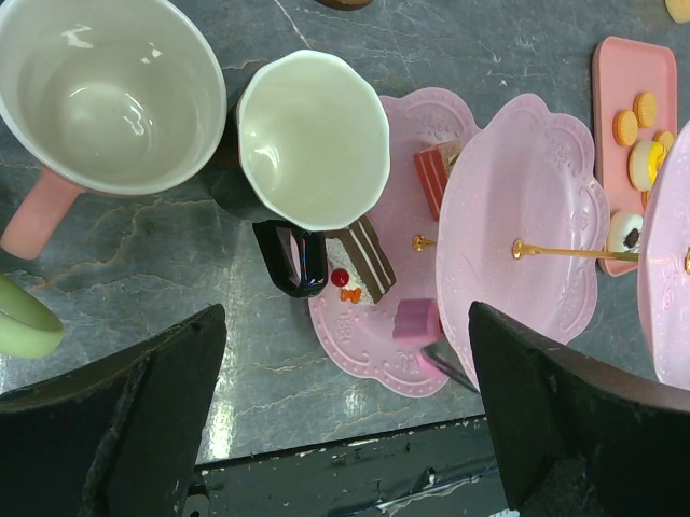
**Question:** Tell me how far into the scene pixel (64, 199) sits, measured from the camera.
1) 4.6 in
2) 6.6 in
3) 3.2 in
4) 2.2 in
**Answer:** 2) 6.6 in

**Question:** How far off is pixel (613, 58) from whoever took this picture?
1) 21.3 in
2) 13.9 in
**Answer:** 1) 21.3 in

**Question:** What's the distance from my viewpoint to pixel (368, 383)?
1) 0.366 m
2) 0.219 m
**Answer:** 1) 0.366 m

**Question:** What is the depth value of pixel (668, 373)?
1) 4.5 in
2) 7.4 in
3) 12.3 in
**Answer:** 2) 7.4 in

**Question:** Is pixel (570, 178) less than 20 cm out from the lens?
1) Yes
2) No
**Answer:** 2) No

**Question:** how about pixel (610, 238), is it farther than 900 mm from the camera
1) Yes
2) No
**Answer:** 2) No

